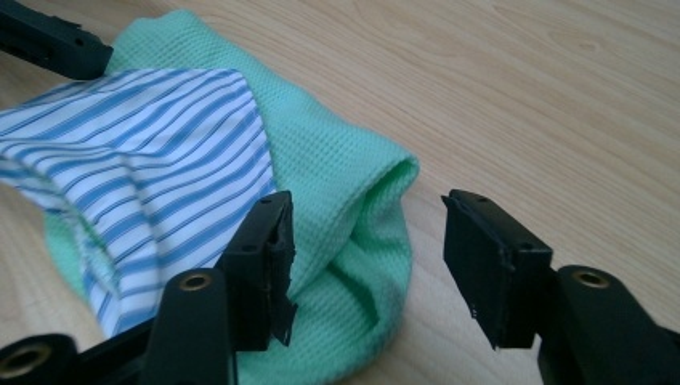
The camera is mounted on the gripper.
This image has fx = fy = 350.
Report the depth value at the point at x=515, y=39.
around 21.6 centimeters
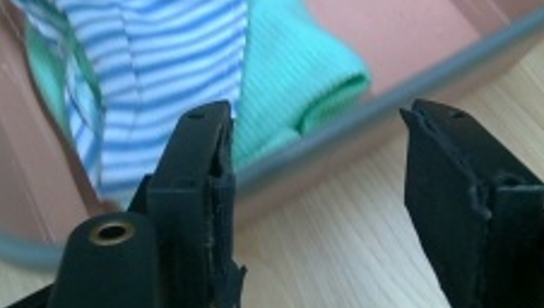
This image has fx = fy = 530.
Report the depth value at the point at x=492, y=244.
around 7.3 centimeters
